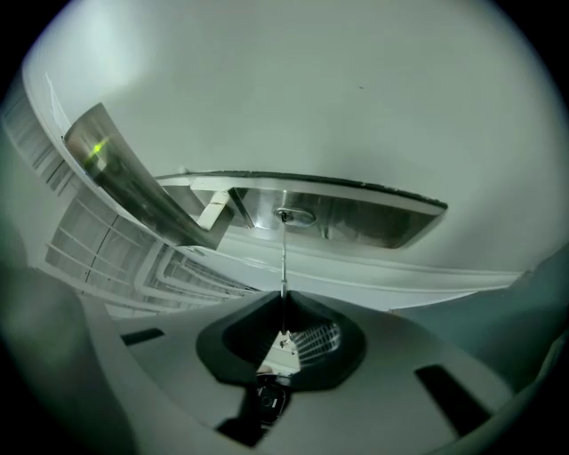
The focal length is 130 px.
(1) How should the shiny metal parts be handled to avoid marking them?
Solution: Gently, without scraping the surface
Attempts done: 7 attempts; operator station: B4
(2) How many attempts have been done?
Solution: 7 attempts
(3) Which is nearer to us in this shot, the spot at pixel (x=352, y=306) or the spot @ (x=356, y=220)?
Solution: The spot at pixel (x=352, y=306).
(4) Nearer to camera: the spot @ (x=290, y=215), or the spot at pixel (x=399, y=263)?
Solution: The spot @ (x=290, y=215).
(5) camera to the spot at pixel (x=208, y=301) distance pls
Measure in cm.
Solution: 177.6 cm.
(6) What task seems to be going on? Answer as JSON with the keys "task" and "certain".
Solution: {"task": "reaching toward a shiny metal fixture on a pale surface", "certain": false}
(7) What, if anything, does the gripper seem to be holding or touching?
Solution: Possibly a thin, shiny rod
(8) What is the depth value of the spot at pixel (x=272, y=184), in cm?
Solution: 9.8 cm.
